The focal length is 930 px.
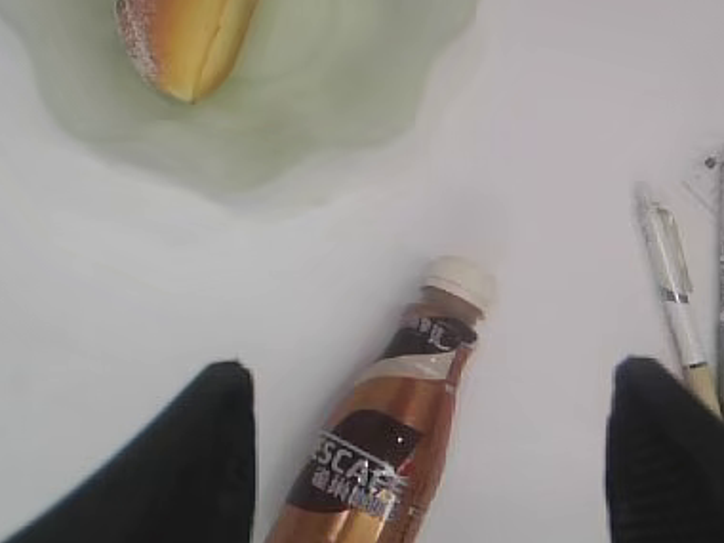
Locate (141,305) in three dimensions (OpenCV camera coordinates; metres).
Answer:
(-0.102, 0.015, 0.449)

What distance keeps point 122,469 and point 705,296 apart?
0.43 meters

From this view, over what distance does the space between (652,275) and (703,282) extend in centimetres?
2.8

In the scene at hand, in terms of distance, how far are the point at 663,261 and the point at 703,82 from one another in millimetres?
104

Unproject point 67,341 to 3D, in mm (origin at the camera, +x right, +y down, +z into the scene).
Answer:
(-134, 31, 445)

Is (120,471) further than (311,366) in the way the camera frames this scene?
No

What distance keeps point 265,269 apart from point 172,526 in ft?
1.22

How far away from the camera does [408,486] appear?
0.40 metres

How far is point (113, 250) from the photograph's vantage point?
1.478ft

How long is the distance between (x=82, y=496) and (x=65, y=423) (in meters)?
0.37

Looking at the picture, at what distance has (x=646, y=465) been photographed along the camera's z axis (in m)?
0.10

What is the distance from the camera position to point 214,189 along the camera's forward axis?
1.500ft

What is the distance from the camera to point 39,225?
17.65 inches

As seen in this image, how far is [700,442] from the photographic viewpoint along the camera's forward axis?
95mm

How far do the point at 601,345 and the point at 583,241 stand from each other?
5.3 centimetres

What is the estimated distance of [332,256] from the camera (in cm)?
46.1

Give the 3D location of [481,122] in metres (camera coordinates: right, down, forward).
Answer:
(0.061, -0.077, 0.476)

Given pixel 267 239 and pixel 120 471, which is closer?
pixel 120 471

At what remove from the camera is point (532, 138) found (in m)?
0.48

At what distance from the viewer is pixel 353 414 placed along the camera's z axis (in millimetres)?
412

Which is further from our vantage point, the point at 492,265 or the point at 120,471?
the point at 492,265
